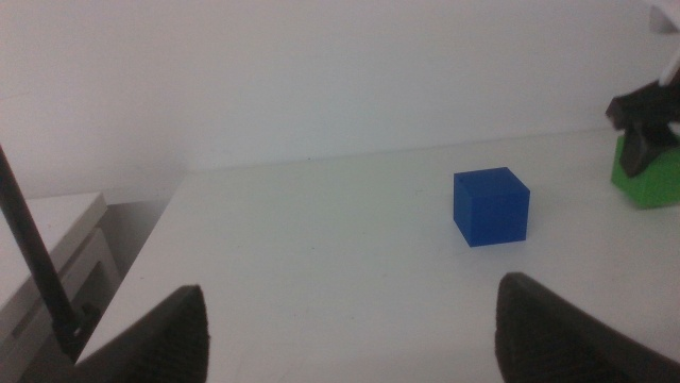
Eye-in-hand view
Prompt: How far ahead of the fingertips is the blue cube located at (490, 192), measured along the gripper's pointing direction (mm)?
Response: 292 mm ahead.

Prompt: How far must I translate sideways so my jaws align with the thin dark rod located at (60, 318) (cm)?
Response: My estimate is 26.1 cm left.

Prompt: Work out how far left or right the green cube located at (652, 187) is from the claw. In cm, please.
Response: I'd say 27.9 cm right.

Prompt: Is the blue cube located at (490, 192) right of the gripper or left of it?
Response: Looks like right.

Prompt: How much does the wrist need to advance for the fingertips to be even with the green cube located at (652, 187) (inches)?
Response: Still 12.1 in.

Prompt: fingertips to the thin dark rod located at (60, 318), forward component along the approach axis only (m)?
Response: Still 0.274 m.

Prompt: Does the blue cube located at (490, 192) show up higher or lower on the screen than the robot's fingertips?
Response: In the picture, the blue cube located at (490, 192) appears higher than the robot's fingertips.

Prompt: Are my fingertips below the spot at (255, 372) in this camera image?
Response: No.

